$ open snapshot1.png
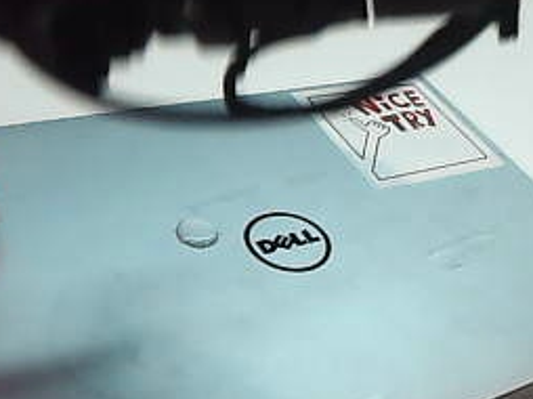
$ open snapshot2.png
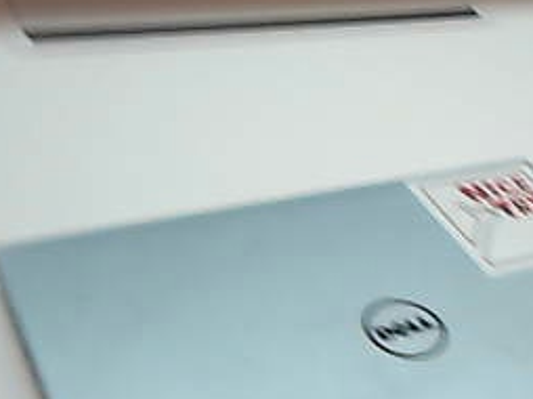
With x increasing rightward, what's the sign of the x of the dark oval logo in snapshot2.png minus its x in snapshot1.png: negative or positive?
positive
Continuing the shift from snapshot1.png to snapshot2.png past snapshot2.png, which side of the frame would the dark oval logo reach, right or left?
right
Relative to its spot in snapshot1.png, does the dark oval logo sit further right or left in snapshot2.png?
right
